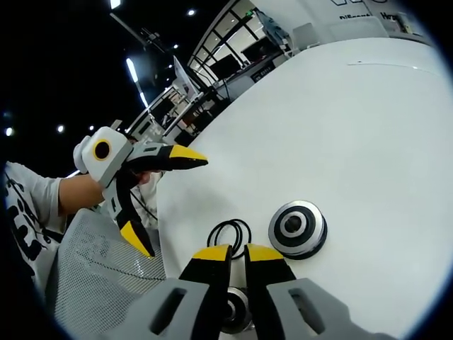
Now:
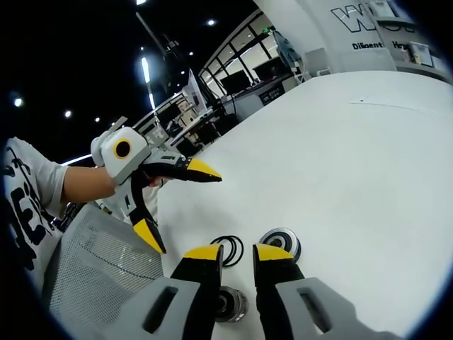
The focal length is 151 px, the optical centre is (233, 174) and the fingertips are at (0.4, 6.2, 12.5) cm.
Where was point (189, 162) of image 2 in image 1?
[171, 149]
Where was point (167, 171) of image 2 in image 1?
[151, 163]
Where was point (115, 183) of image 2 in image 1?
[101, 187]
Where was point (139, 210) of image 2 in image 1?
[125, 211]
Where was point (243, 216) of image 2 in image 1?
[242, 197]
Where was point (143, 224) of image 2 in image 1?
[129, 226]
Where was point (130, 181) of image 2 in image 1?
[115, 182]
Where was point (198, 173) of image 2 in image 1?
[181, 159]
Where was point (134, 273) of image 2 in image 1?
[139, 276]
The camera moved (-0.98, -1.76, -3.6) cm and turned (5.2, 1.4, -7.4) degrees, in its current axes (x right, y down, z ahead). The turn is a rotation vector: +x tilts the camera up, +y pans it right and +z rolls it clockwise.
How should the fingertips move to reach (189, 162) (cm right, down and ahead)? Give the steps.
Same point in image 1: (171, 149)
Lens distortion: too large to triangulate
Estimated depth ~ 20.3 cm
Right of the camera ~ -6.1 cm
Down from the camera ~ -1.6 cm
Offset = (right, down, depth) - fingertips = (-6.1, -1.6, 20.3) - (0.4, 6.2, 12.5) = (-6.5, -7.8, 7.8) cm
Is that point where the fingertips would close? no
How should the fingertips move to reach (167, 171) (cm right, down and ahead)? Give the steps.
Same point in image 1: (151, 163)
Lens distortion: too large to triangulate
Estimated depth ~ 20.7 cm
Right of the camera ~ -9.7 cm
Down from the camera ~ -0.5 cm
Offset = (right, down, depth) - fingertips = (-9.7, -0.5, 20.7) - (0.4, 6.2, 12.5) = (-10.1, -6.7, 8.2) cm
Is that point where the fingertips would close? no
